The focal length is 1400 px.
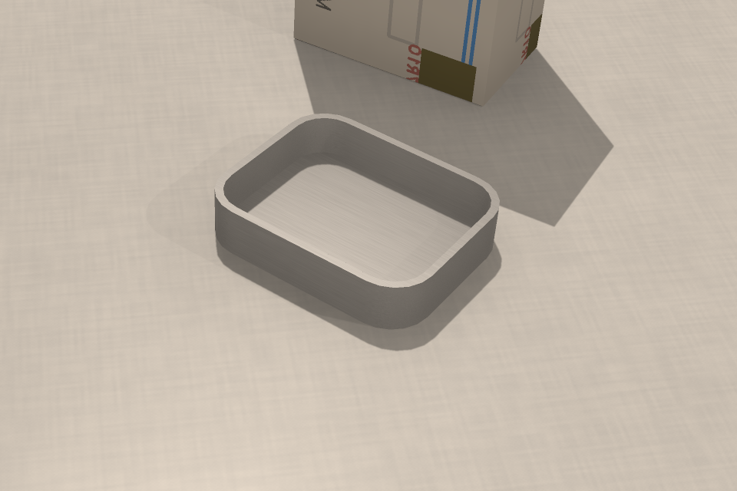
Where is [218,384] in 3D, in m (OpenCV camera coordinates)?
(-0.050, 0.047, 0.470)

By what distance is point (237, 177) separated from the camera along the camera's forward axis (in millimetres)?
529

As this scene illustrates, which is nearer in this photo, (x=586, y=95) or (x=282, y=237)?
(x=282, y=237)

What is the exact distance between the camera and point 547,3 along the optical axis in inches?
26.55

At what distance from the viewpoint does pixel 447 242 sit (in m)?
0.529

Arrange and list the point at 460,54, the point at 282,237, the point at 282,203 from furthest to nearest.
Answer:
the point at 460,54, the point at 282,203, the point at 282,237

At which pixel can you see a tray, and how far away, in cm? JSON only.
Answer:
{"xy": [356, 219], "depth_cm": 53.6}

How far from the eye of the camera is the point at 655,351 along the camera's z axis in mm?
495

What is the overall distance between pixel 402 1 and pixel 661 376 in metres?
0.203

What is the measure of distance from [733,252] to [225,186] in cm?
19.7

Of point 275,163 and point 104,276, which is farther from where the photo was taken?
point 275,163

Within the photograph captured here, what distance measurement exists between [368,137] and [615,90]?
0.434 feet

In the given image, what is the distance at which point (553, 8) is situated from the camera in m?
0.671

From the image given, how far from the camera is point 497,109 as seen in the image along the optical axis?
23.76 inches

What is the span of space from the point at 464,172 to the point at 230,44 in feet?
0.493

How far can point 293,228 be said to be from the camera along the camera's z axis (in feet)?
1.737

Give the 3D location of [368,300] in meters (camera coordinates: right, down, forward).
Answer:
(0.000, 0.019, 0.489)

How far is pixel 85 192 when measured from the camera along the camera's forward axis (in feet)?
1.780
